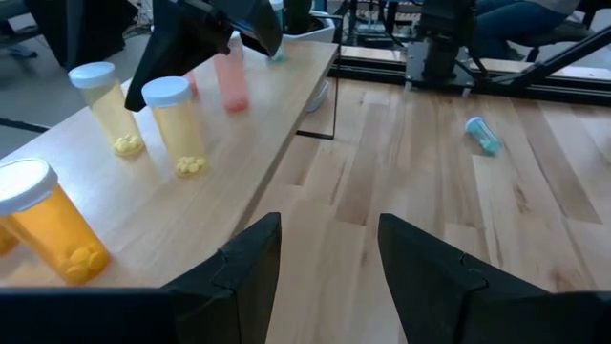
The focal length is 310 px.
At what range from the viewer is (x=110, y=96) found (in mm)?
194

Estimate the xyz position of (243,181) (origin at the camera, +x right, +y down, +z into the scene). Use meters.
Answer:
(-0.042, 0.004, 0.204)

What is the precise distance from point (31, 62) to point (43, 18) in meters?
0.57

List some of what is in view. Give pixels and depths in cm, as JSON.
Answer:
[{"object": "pink bottle", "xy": [229, 71], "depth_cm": 25.1}]

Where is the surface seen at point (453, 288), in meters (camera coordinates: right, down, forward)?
(0.031, 0.024, 0.064)

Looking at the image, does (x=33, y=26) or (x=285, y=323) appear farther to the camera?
(x=33, y=26)

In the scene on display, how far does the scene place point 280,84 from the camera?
309mm

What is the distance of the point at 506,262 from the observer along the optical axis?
1.043 feet

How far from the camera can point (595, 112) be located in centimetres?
53.0

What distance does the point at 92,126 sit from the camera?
0.836 ft

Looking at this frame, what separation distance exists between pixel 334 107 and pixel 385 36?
7.477ft

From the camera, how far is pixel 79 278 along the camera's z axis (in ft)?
0.49

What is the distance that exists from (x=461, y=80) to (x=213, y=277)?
2.087 feet

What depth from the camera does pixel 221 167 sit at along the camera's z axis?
215mm

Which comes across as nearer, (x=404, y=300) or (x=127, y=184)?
(x=404, y=300)

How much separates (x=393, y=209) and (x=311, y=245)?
112 mm

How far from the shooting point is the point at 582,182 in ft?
1.32

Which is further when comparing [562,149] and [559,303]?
[562,149]
